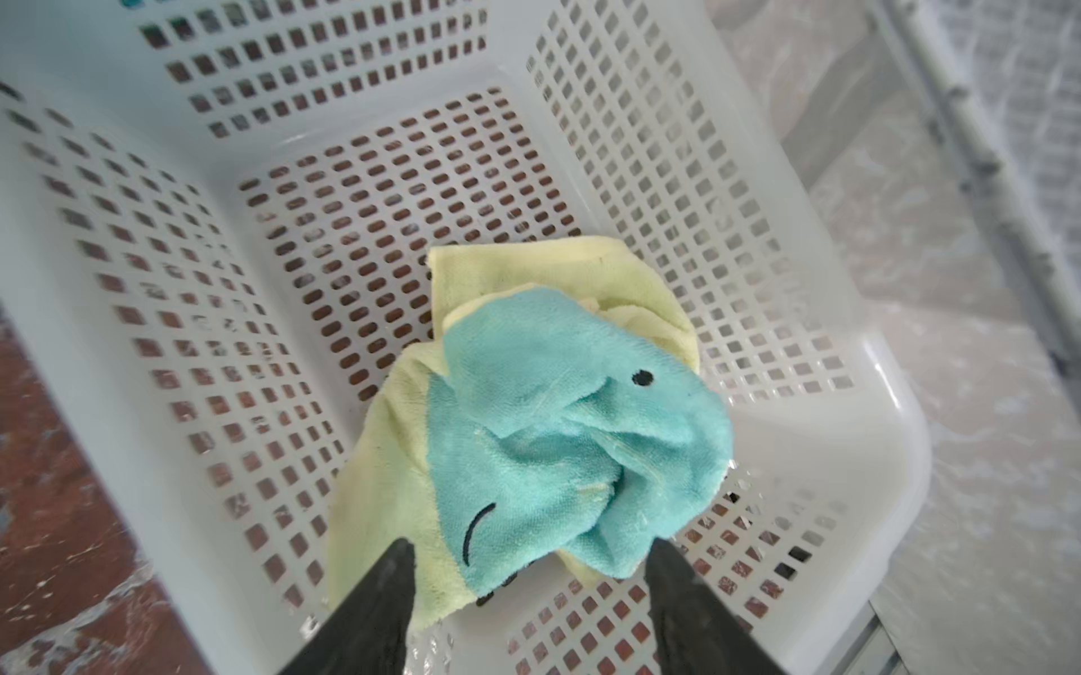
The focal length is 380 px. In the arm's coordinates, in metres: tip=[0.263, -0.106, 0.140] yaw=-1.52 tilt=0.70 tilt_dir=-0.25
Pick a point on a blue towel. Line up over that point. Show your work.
Blue towel: pixel (580, 434)
Going straight down, the gripper lands at: (473, 487)
Error right in the image ≈ 0.053 m
Error up in the image ≈ 0.024 m
Image right, in the arm's axes = (cos(yaw), sin(yaw)) = (cos(-1.52), sin(-1.52)) = (0.051, -0.999)
Image up, in the arm's axes = (-sin(yaw), cos(yaw)) = (0.999, 0.051)
Move = error right × image right + error up × image up = 0.053 × (0.051, -0.999) + 0.024 × (0.999, 0.051) = (0.027, -0.052) m
Target = tip + move = (0.263, -0.106) + (0.027, -0.052) = (0.290, -0.158) m
Length of the move = √(0.027² + (-0.052)²) = 0.059 m
Lined up before moving (within 0.02 m)? 0.059 ≥ 0.02, so no
